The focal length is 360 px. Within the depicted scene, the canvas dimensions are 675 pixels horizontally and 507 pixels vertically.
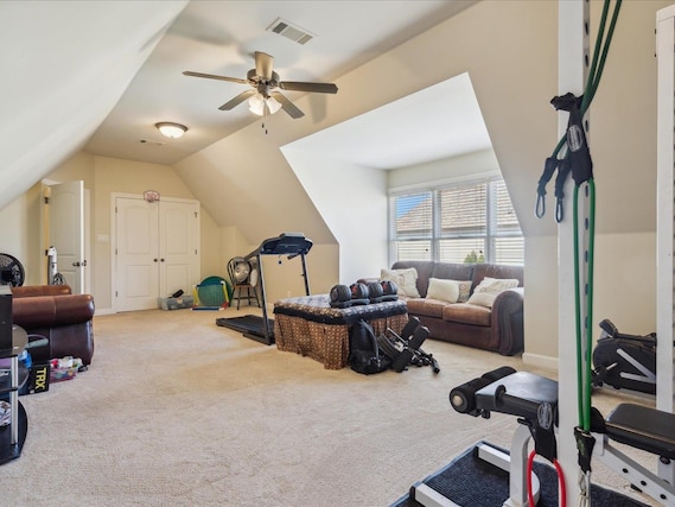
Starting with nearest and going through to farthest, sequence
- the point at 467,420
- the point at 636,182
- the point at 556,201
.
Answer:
the point at 556,201, the point at 467,420, the point at 636,182

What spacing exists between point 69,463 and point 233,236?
6186 millimetres

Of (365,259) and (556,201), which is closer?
(556,201)

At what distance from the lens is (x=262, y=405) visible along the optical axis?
2.52 meters

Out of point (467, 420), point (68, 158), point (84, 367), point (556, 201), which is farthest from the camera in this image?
point (68, 158)

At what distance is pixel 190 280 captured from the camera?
24.6ft

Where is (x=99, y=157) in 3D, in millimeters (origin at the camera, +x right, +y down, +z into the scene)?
(-4242, -1708, 6391)

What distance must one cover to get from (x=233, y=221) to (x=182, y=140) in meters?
2.17

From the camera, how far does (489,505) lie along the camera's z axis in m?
1.52

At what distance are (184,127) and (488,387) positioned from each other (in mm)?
4996

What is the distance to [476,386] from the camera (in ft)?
4.57

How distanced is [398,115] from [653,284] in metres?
2.73

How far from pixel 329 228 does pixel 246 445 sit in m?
3.97

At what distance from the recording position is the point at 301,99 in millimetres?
4115

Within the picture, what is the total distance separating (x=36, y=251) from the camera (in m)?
5.60

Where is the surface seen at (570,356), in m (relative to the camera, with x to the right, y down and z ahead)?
(0.67, 0.30, 1.06)

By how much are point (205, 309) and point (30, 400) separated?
426 cm

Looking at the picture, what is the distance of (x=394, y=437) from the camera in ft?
6.85

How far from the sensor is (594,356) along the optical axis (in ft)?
8.65

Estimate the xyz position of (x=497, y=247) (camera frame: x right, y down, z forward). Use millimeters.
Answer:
(2241, -84, 5133)

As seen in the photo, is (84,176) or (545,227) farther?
(84,176)

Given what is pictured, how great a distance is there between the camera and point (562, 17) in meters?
1.07
